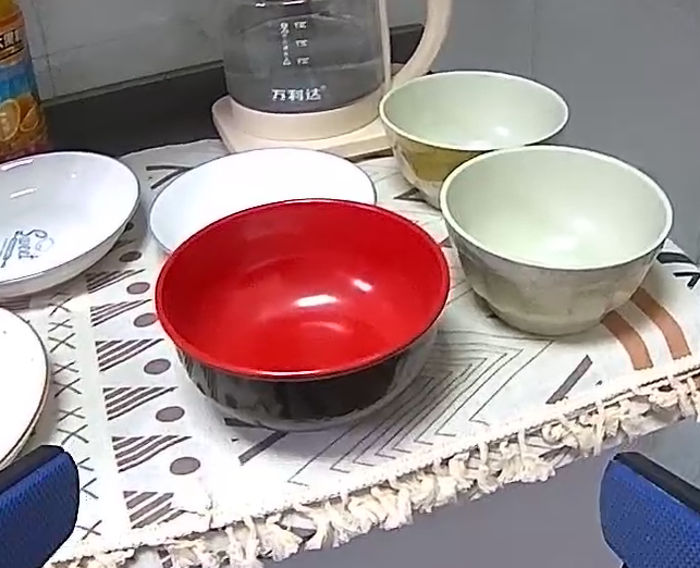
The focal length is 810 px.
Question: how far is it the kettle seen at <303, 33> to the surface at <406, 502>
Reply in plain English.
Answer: About 15.0 in.

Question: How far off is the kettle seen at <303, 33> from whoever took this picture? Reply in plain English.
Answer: Its depth is about 24.8 in.

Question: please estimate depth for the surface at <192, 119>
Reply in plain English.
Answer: Close to 30.5 in.

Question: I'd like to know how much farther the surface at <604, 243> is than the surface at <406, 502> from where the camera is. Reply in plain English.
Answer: Close to 3.9 in.

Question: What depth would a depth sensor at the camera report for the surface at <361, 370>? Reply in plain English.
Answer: The depth is 15.1 in.

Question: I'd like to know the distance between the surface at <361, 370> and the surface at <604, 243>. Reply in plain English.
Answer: Straight line: 9.4 in.

